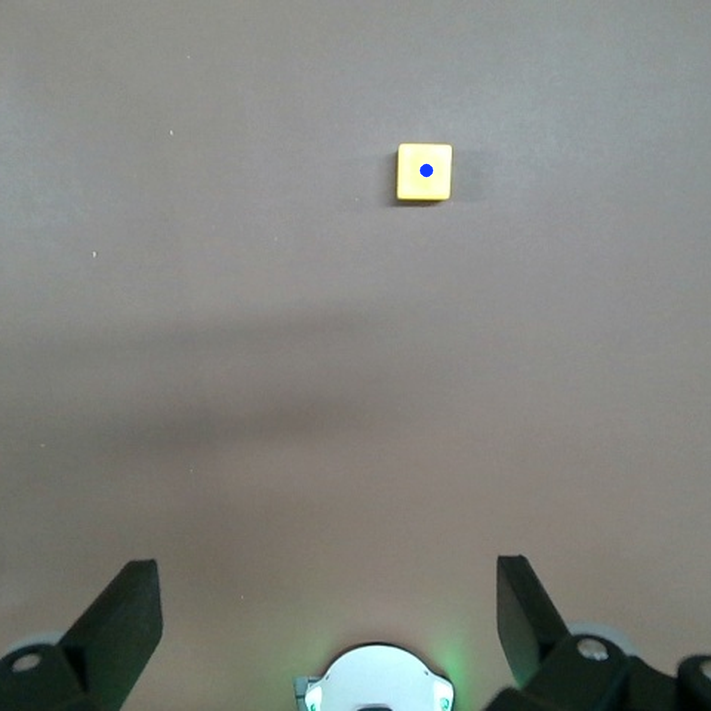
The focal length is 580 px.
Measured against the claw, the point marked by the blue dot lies right.
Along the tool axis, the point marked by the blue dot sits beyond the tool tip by 40.1 centimetres.
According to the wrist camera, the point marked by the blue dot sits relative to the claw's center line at 19.1 centimetres up.
